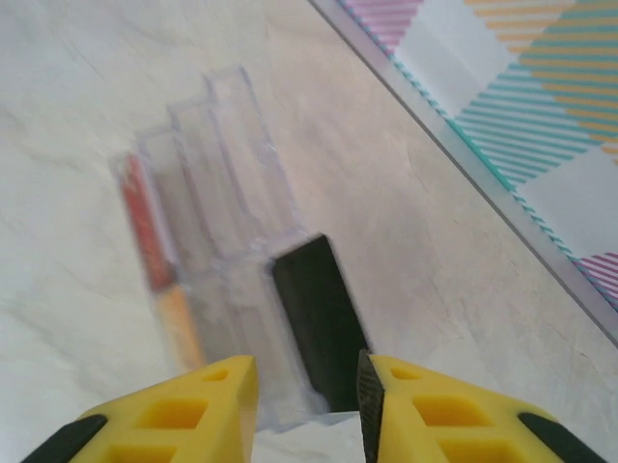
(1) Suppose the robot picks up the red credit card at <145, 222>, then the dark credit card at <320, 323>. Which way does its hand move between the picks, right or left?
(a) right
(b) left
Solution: (a)
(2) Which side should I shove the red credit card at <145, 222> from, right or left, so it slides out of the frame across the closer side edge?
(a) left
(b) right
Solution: (b)
